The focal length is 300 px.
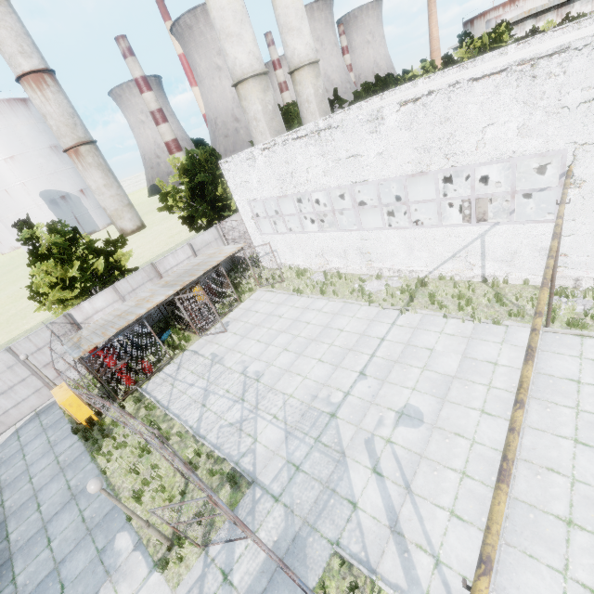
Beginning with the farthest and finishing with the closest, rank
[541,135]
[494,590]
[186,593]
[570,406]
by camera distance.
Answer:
[541,135], [570,406], [186,593], [494,590]

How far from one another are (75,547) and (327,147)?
1777 centimetres

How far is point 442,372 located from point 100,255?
71.5 ft

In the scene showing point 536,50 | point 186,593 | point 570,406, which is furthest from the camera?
point 536,50

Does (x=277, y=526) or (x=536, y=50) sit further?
(x=536, y=50)

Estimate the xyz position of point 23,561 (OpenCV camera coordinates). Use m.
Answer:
(-8.63, 8.33, 9.38)

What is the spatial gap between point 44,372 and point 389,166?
2106 centimetres

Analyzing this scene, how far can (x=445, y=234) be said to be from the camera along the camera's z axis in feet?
43.3

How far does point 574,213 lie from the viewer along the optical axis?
399 inches

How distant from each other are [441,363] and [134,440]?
40.7 ft

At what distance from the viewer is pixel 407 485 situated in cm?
769

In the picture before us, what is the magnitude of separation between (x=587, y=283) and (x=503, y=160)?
222 inches

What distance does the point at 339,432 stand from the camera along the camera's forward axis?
9.56 metres

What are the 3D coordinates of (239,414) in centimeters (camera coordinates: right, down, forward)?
(-222, 456, 1153)

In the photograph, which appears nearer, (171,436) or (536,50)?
(171,436)

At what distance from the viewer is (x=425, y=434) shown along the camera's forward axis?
338 inches

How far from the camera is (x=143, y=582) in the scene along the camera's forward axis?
780cm

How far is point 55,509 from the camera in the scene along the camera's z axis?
34.8 feet

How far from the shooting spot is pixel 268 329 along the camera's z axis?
15828 mm

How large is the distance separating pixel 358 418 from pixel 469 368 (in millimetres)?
4062

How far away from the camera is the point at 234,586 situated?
23.4ft

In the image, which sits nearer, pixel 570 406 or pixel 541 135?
pixel 570 406

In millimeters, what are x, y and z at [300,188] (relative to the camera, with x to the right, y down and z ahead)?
(181, -6041, 16594)
